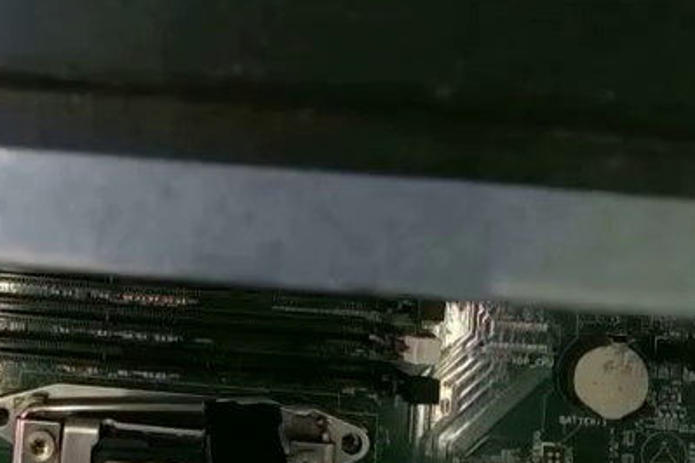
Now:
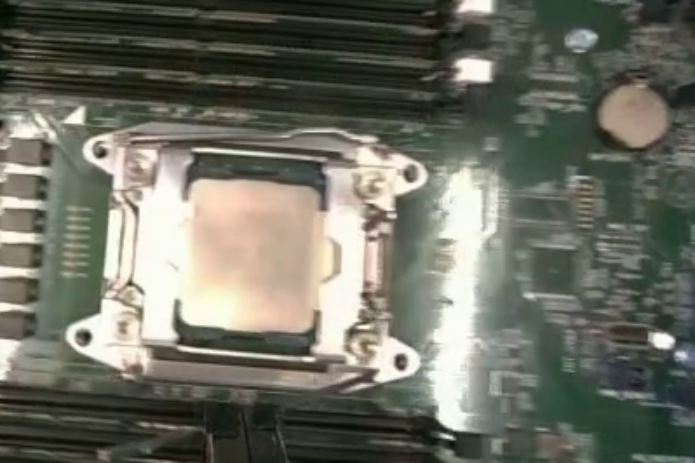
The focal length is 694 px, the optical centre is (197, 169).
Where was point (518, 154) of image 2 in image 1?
[473, 419]
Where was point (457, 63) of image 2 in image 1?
[404, 338]
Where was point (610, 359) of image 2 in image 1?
out of view
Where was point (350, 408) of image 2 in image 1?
out of view
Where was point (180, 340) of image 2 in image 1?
out of view
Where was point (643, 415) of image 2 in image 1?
out of view
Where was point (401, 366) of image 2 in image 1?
out of view
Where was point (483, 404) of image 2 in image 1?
out of view
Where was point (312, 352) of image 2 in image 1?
out of view
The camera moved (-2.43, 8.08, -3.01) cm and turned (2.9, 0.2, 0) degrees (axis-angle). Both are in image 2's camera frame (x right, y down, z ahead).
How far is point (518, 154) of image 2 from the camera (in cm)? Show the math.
Same point in image 1: (473, 419)
Lens distortion: small
Corrected for the turn = (473, 419) rotated by (-2.9, -0.2, 0) degrees = (476, 459)
Disparity in y = 459 − 154 = 305 px
Pixels from centre = 459 − 169 = 290 px
Depth = (focal length × move down − pixels from centre × move ahead) ÷ disparity = (694 × 8.08 − 290 × (-3.01)) ÷ 305 = (5607.52 − (-872.9)) ÷ 305 = 6480.42 ÷ 305 = 21.2 cm
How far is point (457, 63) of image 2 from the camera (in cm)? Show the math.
Same point in image 1: (404, 338)
Lens distortion: small
Corrected for the turn = (404, 338) rotated by (-2.9, -0.2, 0) degrees = (404, 376)
Disparity in y = 376 − 63 = 313 px
Pixels from centre = 376 − 169 = 207 px
Depth = (focal length × move down − pixels from centre × move ahead) ÷ disparity = (694 × 8.08 − 207 × (-3.01)) ÷ 313 = (5607.52 − (-623.07)) ÷ 313 = 6230.59 ÷ 313 = 19.9 cm
